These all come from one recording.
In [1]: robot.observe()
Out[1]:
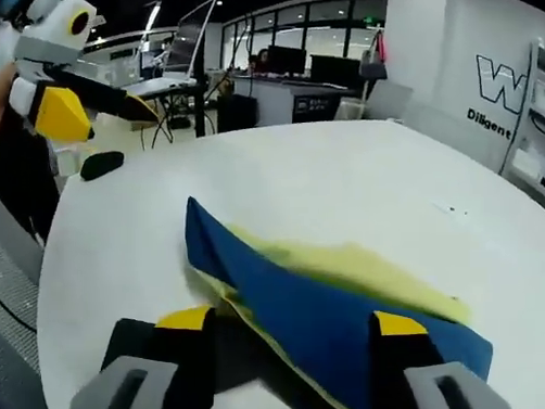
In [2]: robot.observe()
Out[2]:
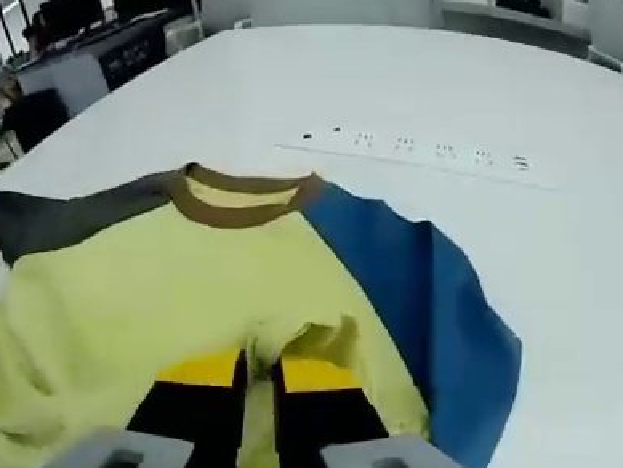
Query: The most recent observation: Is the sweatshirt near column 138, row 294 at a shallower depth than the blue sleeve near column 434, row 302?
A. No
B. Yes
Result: A.
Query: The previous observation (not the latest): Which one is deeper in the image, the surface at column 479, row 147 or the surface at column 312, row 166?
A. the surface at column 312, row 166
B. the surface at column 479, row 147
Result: B.
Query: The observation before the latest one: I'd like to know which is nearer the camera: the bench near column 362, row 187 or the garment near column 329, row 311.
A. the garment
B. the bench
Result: A.
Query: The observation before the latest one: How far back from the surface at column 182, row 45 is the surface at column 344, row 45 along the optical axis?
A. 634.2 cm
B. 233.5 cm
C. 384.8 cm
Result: B.
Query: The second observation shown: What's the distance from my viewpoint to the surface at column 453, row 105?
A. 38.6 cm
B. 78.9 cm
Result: A.
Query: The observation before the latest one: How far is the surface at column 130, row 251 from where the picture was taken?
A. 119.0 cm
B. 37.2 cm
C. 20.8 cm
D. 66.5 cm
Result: C.
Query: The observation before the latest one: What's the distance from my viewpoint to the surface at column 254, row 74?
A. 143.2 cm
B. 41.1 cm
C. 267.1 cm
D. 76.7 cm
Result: C.
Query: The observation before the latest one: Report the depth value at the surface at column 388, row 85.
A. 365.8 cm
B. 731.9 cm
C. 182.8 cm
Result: C.
